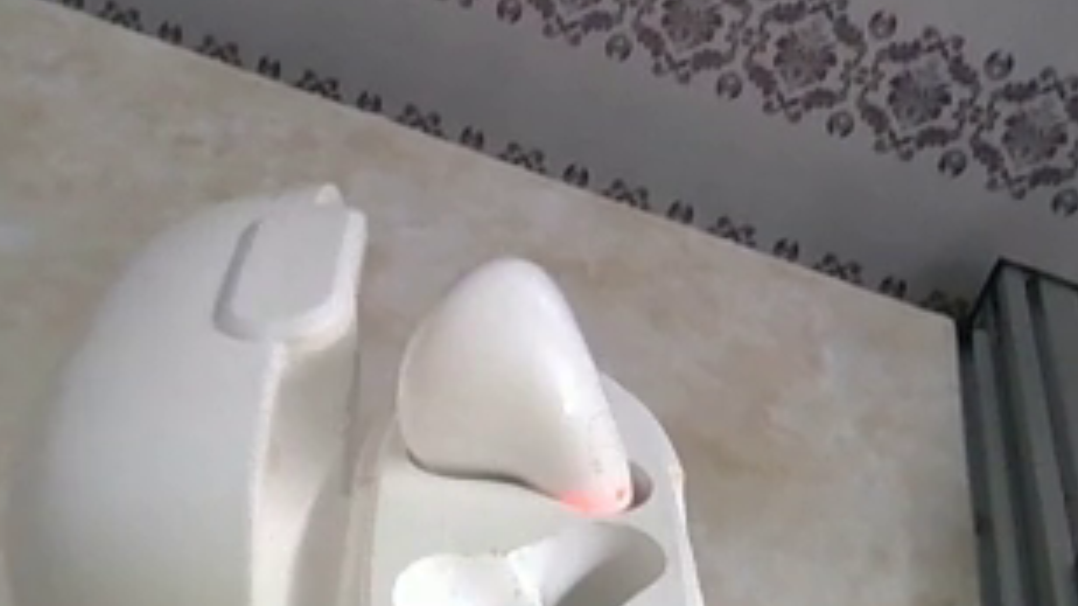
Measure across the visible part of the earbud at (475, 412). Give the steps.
Physical size ≈ 1.3 cm
Edge pixels: (405, 436), (598, 372)
Size in pixels = √((598 - 405)² + (436 - 372)²) = 203 px
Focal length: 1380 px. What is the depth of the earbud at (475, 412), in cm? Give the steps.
Distance from the camera = focal length × physical size / size in pixels = 1380 × 1.3 / 203 = 8.8 cm
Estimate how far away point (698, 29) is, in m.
0.693
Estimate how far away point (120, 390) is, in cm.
6.8
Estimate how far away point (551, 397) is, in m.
0.085
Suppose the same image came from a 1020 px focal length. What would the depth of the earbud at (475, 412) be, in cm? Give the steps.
Distance from the camera = focal length × physical size / size in pixels = 1020 × 1.3 / 203 = 6.5 cm
